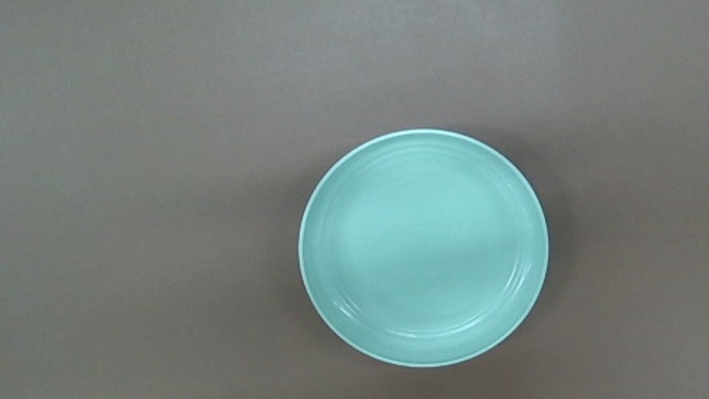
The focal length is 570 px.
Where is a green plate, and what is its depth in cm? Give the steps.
Location: (423, 246)
Opposite edges: (298, 248), (547, 248)
Size in the image = 547 − 298 = 249 px
True size ≈ 19.9 cm
Distance from the camera = focal length × true size ÷ size in the image = 570 × 19.9 ÷ 249 = 45.6 cm
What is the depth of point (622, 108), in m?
0.452
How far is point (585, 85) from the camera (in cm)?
44.6
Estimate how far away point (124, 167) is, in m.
0.449
